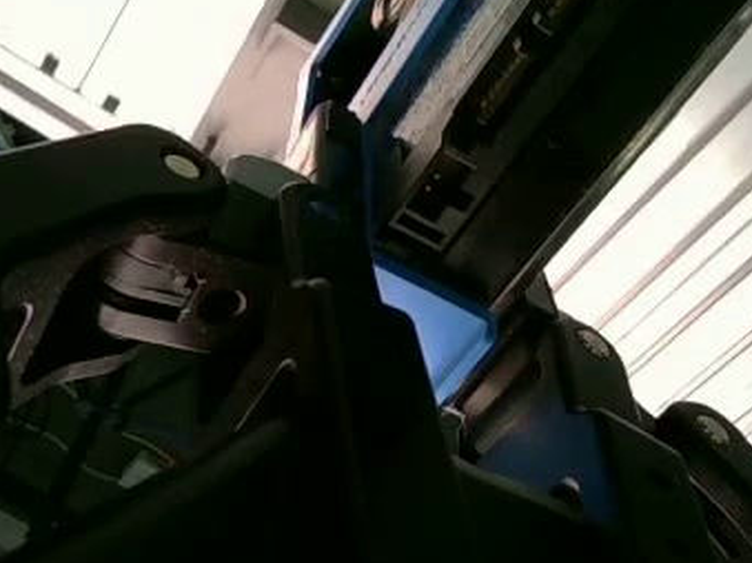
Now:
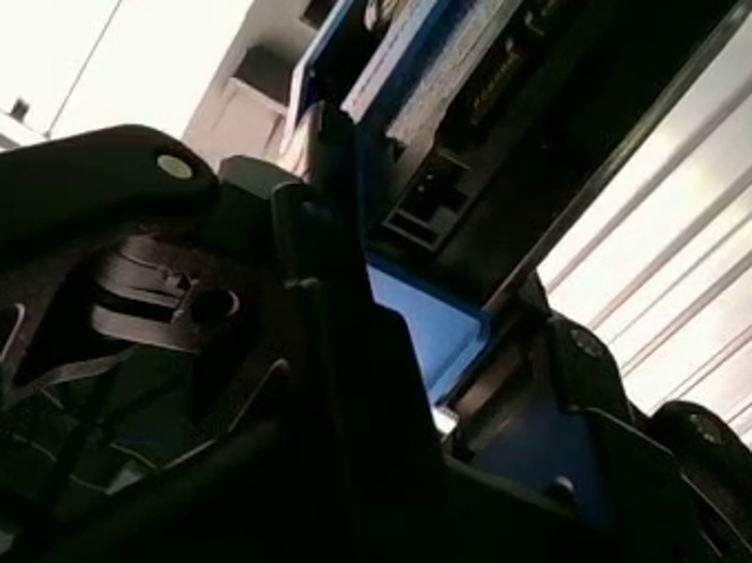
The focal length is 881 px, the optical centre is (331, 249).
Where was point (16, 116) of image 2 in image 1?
[46, 70]
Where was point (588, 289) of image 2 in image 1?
[634, 251]
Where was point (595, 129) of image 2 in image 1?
moved
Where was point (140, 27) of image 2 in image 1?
out of view
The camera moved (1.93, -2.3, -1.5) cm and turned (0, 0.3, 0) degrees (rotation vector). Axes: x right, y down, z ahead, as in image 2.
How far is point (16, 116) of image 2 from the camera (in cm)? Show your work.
In image 1: (46, 70)
Lens distortion: small
With the camera's turn undone = (46, 70) rotated by (0, -0.3, 0) degrees = (41, 70)
Disparity in y = 70 - 116 = -46 px
Pixels from centre = 70 - 249 = -179 px
Depth = (focal length · move down - pixels from centre · move ahead) / disparity = (881 · (-2.3) - (-179) · (-1.5)) / (-46) = (-2026.3 - 268.5) / (-46) = -2294.8 / (-46) = 49.9 cm
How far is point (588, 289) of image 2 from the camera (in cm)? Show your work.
In image 1: (634, 251)
Lens distortion: small
With the camera's turn undone = (634, 251) rotated by (0, -0.3, 0) degrees = (629, 251)
Disparity in x = 629 - 588 = 41 px
Pixels from centre = 629 - 331 = 298 px
Depth = (focal length · move right - pixels from centre · move ahead) / disparity = (881 · 1.93 - 298 · (-1.5)) / 41 = (1700.33 - (-447)) / 41 = 2147.33 / 41 = 52.4 cm
